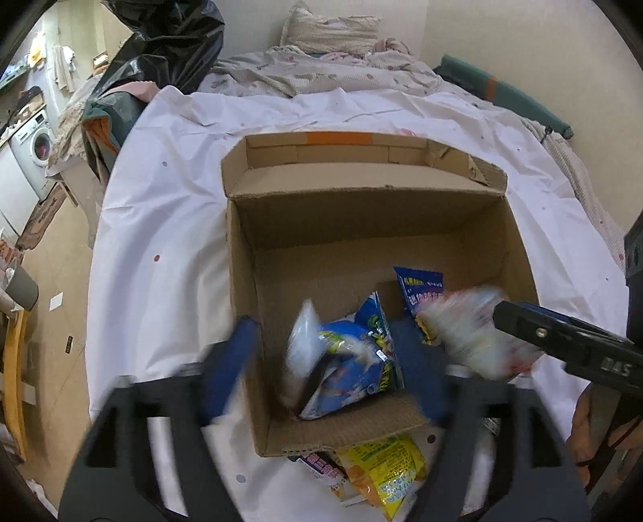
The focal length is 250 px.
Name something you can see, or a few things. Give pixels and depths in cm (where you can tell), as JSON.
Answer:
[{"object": "yellow packet", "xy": [386, 473]}, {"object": "white rice-cake packet", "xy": [302, 348], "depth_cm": 18.4}, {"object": "black bag", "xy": [160, 41]}, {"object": "blurred chip bag", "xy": [474, 333]}, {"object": "open cardboard box", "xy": [242, 288]}, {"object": "floor", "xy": [52, 282]}]

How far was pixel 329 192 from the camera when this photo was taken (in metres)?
0.18

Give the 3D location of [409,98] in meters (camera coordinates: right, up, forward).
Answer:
(0.279, 0.512, 0.643)

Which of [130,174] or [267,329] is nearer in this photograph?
[267,329]

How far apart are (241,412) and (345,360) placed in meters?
0.12

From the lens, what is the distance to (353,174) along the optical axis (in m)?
0.23

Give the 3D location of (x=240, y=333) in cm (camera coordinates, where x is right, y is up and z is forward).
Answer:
(-3.6, -3.3, 10.1)

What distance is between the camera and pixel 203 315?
10.12 inches

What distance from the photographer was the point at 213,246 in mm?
304

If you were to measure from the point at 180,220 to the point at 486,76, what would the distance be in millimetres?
1473

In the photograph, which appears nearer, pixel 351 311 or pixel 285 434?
pixel 285 434

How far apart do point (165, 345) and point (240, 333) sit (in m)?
0.20

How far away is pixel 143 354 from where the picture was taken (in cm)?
21.9

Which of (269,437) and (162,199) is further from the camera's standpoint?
(162,199)

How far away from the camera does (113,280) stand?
0.771 feet

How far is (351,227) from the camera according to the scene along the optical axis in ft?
0.81

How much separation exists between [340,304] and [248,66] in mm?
1186

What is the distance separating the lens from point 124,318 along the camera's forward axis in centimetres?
23.2
